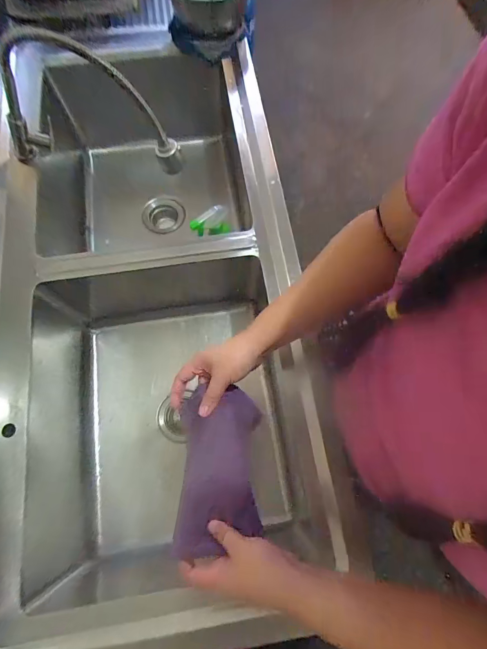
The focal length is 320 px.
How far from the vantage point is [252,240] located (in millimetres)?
611

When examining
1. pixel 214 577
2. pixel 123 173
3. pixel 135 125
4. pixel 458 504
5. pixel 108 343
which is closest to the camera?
pixel 458 504

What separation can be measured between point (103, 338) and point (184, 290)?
0.774ft

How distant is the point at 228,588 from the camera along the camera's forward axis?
31.6 centimetres

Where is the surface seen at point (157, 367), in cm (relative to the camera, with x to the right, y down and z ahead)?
(-22.3, 11.4, 83.0)

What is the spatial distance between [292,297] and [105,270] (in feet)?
1.212

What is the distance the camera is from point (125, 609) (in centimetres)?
41.3

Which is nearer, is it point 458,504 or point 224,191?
point 458,504

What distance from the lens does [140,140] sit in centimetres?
91.5

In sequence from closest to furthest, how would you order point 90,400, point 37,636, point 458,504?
point 458,504, point 37,636, point 90,400

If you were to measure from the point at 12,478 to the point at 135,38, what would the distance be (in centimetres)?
100.4

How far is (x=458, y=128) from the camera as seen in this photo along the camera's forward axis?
207 millimetres

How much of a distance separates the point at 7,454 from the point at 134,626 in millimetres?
321

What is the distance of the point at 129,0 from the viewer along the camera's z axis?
2.813 ft

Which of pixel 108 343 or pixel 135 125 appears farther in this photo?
pixel 135 125

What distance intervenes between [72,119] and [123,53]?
204mm

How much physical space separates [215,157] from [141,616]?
108.3cm

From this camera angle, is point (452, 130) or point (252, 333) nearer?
point (452, 130)

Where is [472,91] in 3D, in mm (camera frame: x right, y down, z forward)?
(130, -132, 188)

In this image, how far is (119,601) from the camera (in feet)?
1.371

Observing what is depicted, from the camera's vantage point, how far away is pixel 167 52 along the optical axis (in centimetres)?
80.4

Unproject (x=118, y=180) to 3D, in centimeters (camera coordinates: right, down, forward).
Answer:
(-38.3, -43.7, 101.1)

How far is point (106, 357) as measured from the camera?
77.5 centimetres
